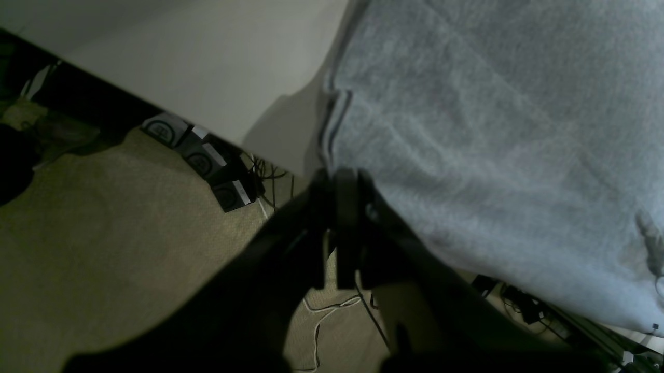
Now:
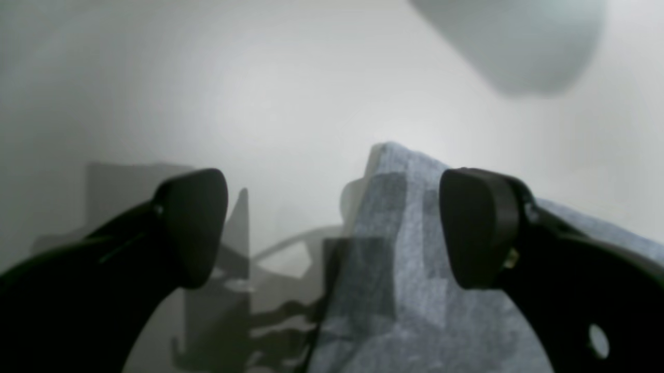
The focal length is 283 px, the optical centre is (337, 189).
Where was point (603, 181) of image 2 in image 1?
out of view
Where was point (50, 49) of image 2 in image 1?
out of view
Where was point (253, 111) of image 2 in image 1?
out of view
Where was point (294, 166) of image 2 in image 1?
out of view
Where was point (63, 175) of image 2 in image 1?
out of view
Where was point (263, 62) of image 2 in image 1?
out of view
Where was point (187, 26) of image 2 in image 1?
out of view
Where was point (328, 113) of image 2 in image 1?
out of view
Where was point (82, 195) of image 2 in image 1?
out of view
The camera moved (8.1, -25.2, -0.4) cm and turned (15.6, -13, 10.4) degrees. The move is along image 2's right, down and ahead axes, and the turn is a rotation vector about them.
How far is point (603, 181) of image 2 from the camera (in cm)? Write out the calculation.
In image 1: out of view, so can't triangulate
Depth by eye ~ 15.9 cm
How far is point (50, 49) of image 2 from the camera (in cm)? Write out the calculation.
In image 1: out of view, so can't triangulate
Depth by eye ~ 14.6 cm
